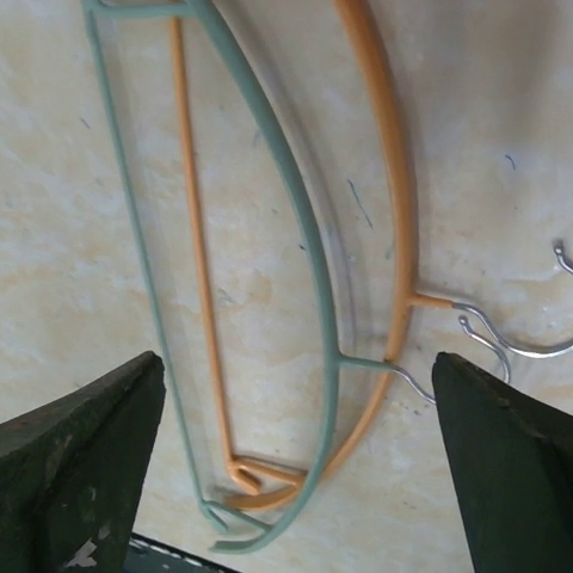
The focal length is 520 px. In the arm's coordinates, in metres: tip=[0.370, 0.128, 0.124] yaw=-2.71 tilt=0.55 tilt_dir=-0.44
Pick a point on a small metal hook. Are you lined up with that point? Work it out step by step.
Small metal hook: at (531, 351)
Spot straight below the gripper: (389, 240)
Gap right in the image ≈ 0.070 m
Gap up in the image ≈ -0.046 m
Image right, in the arm's axes = (cos(yaw), sin(yaw)) = (cos(-2.71), sin(-2.71)) = (-0.908, -0.418)
Image up, in the arm's axes = (-sin(yaw), cos(yaw)) = (0.418, -0.908)
Move = gap right × image right + gap up × image up = 0.070 × (-0.908, -0.418) + (-0.046) × (0.418, -0.908) = (-0.083, 0.013) m
New position = tip + move = (0.370, 0.128) + (-0.083, 0.013) = (0.287, 0.141) m
Distance to move = √((-0.083)² + 0.013²) = 0.084 m
Lined up (within 0.02 m)? 0.084 ≥ 0.02, so no
